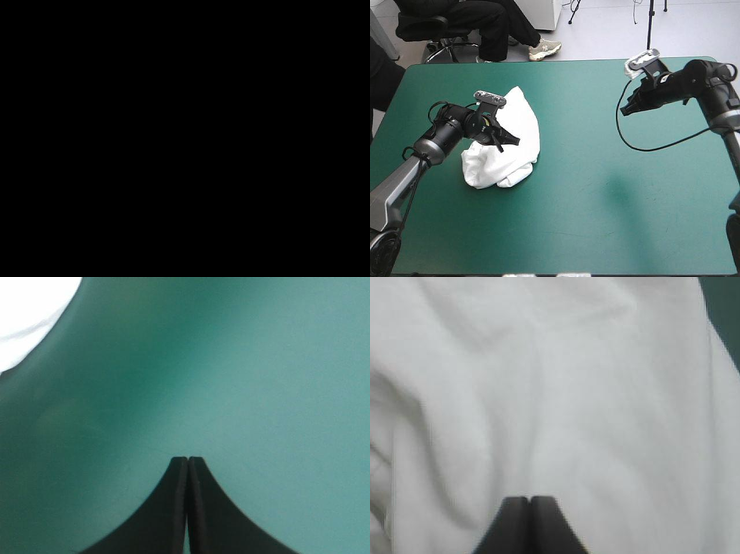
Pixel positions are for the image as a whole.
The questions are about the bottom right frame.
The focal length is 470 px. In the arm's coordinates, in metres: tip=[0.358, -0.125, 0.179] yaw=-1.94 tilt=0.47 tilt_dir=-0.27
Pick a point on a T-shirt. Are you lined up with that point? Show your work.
T-shirt: at (541, 365)
Going straight down, the gripper lands at: (543, 497)
Error right in the image ≈ 0.001 m
Error up in the image ≈ 0.057 m
Image right, in the arm's axes = (cos(yaw), sin(yaw)) = (cos(-1.94), sin(-1.94)) = (-0.361, -0.933)
Image up, in the arm's axes = (-sin(yaw), cos(yaw)) = (0.933, -0.361)
Move = error right × image right + error up × image up = 0.001 × (-0.361, -0.933) + 0.057 × (0.933, -0.361) = (0.053, -0.022) m
Goal = tip + move = (0.358, -0.125) + (0.053, -0.022) = (0.411, -0.147) m
Distance to move = √(0.053² + (-0.022)²) = 0.057 m
Lined up (within 0.02 m)? 0.057 ≥ 0.02, so no
